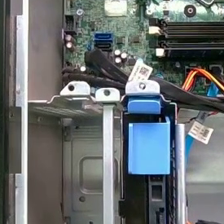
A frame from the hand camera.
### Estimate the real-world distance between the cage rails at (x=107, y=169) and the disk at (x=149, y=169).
0.022 m

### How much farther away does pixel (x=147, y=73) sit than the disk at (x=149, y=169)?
0.072 m

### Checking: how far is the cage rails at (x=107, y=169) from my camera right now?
0.165 m

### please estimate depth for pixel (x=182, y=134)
0.170 m

